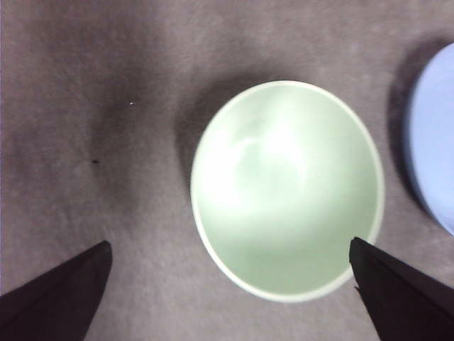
fingers closest to the green bowl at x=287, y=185 or the blue plate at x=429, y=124:
The green bowl.
